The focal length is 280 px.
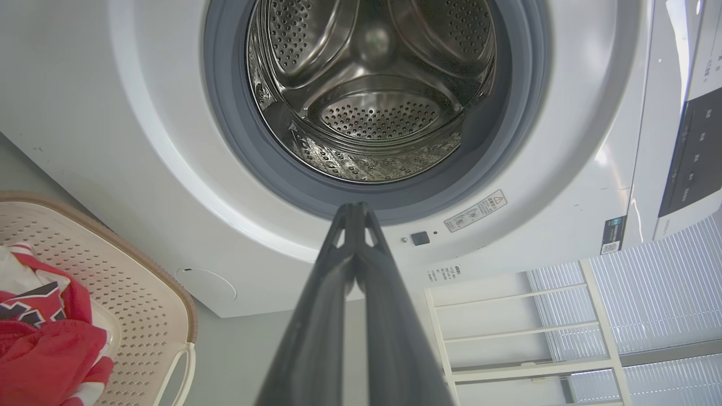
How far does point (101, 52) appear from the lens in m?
0.256

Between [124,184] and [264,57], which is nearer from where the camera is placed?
[124,184]

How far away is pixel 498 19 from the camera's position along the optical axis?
23.5cm

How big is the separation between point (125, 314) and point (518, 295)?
7.065 feet

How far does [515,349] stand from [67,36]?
8.071 ft

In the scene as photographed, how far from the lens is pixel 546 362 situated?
1.813m

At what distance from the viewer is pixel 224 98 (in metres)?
0.298

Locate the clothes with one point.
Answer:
(39, 344)

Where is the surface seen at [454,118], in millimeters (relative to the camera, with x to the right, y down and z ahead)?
(230, -183, 671)

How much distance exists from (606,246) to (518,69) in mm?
276

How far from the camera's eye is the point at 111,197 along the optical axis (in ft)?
1.233

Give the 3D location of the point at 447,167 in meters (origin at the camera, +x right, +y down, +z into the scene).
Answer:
(0.116, -0.035, 0.368)

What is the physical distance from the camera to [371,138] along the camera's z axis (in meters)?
0.741

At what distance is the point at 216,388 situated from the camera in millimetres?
536

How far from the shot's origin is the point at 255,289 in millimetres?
481

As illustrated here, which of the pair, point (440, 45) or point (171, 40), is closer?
point (171, 40)

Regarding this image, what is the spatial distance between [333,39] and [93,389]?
2.215 feet

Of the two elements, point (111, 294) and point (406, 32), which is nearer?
point (111, 294)
